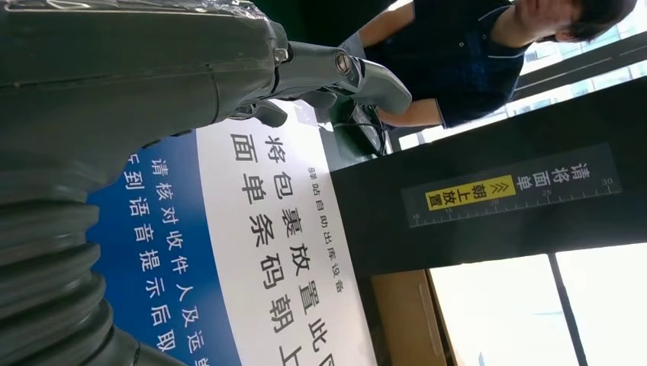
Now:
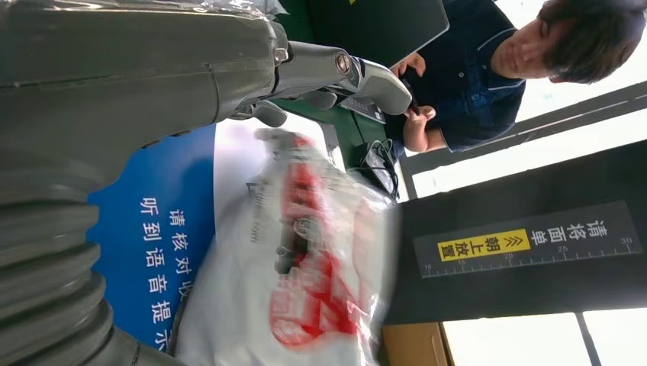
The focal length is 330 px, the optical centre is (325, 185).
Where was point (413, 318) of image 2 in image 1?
[402, 267]
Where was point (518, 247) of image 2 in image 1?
[504, 193]
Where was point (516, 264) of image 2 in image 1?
[502, 210]
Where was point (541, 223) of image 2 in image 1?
[526, 168]
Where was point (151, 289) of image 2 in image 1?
[137, 238]
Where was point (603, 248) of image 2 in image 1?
[585, 190]
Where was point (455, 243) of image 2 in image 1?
[442, 192]
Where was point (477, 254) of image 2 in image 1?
[464, 201]
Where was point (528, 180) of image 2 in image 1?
[515, 126]
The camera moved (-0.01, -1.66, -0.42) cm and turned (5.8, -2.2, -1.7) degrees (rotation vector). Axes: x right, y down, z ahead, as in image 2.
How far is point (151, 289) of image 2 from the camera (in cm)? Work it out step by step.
In image 1: (137, 238)
Lens distortion: small
Corrected for the turn = (137, 238) rotated by (-5.8, 2.2, 1.7) degrees = (148, 266)
Disparity in y = 266 - 289 = -23 px
Pixels from centre = 266 - 185 = 81 px
Depth = (focal length · move down - pixels from centre · move ahead) / disparity = (330 · (-1.66) - 81 · (-0.42)) / (-23) = (-547.8 - (-34.02)) / (-23) = -513.78 / (-23) = 22.3 cm
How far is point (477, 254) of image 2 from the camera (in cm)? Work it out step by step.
In image 1: (464, 201)
Lens distortion: small
Corrected for the turn = (464, 201) rotated by (-5.8, 2.2, 1.7) degrees = (480, 240)
Disparity in y = 240 - 254 = -14 px
Pixels from centre = 240 - 185 = 55 px
Depth = (focal length · move down - pixels from centre · move ahead) / disparity = (330 · (-1.66) - 55 · (-0.42)) / (-14) = (-547.8 - (-23.1)) / (-14) = -524.7 / (-14) = 37.5 cm
